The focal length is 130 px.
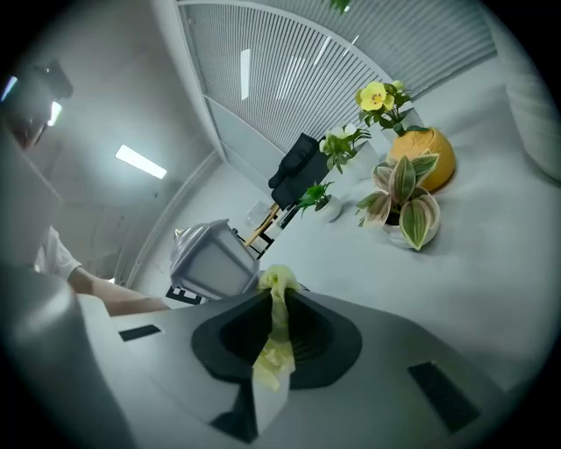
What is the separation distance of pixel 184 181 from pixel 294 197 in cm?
322.8

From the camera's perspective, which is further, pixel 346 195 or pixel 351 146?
pixel 346 195

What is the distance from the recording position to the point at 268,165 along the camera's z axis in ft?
6.067

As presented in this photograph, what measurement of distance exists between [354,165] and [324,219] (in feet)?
0.469

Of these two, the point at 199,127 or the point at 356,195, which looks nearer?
the point at 356,195

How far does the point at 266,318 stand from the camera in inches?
3.63

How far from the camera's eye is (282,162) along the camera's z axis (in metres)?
1.024

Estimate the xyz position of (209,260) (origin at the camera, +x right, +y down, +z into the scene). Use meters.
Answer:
(-0.052, 0.027, 0.091)

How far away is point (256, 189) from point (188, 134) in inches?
80.70

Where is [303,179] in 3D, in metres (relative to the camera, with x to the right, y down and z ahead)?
(0.184, -0.336, 0.970)

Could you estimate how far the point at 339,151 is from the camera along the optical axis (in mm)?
261

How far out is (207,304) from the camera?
6.9 centimetres

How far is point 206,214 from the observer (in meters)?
3.231

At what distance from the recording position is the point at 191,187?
312.5cm

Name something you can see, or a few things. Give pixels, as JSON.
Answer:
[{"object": "pale yellow soft cloth", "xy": [274, 345]}]

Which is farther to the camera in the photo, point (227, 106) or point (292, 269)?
point (227, 106)

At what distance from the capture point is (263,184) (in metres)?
2.863

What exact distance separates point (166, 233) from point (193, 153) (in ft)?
7.428
